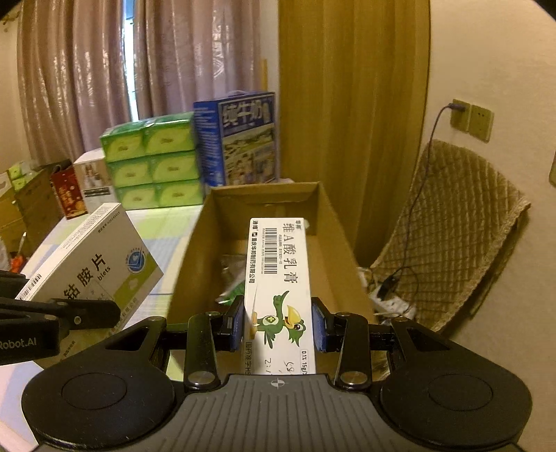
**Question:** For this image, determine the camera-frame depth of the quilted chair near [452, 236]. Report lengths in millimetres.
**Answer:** 591

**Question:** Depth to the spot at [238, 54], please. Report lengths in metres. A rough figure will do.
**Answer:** 1.20

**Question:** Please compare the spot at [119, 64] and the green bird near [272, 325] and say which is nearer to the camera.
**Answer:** green bird near [272, 325]

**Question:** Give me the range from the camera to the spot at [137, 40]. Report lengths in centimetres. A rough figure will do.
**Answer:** 100

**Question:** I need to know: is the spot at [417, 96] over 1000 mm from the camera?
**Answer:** No.

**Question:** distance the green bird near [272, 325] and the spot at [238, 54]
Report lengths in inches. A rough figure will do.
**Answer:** 62

